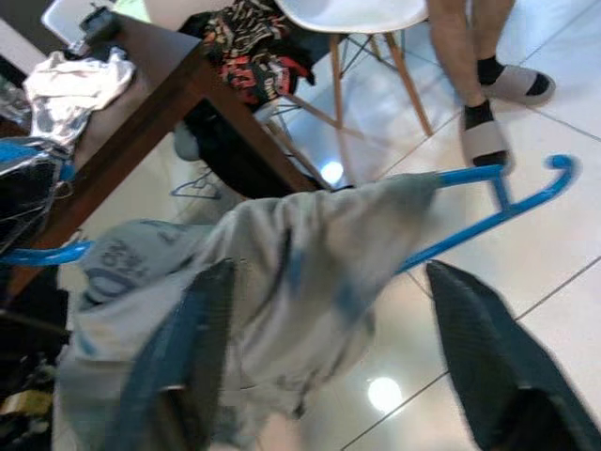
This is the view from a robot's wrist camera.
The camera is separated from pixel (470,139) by 93.6 cm.
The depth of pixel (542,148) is 90.0 cm.
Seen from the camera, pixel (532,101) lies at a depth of 96.1 cm.
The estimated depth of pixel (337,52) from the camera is 108.3 cm.
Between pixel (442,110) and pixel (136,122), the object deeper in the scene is pixel (442,110).
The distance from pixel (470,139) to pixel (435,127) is 16.9 cm.
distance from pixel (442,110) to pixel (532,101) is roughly 22.9 cm
